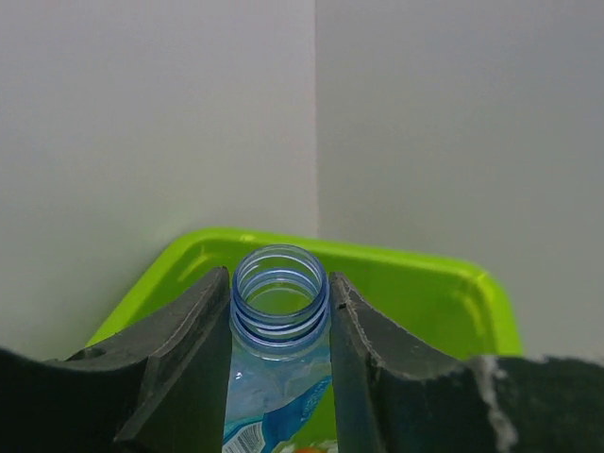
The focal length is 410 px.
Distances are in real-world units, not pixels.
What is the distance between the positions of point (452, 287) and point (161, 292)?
0.821 feet

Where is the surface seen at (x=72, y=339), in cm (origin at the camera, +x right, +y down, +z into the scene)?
(-19.7, 9.7, 34.3)

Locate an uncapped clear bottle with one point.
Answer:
(278, 378)

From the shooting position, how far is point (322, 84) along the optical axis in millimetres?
480

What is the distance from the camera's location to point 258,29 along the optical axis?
388 mm

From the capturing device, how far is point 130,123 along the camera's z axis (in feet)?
1.038

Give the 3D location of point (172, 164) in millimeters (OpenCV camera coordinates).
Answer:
(-116, -55, 362)

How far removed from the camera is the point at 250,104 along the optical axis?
0.413 m

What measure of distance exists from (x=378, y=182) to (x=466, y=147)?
0.119 meters

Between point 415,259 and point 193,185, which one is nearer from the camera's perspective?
point 415,259

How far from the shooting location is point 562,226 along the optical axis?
0.391 metres

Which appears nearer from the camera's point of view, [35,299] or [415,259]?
[35,299]

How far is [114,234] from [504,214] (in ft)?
1.235

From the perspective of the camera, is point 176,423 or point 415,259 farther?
point 415,259

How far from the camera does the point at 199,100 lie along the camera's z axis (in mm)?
361

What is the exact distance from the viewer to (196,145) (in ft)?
1.236

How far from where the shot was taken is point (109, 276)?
1.156 ft

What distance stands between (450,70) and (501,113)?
0.062 m
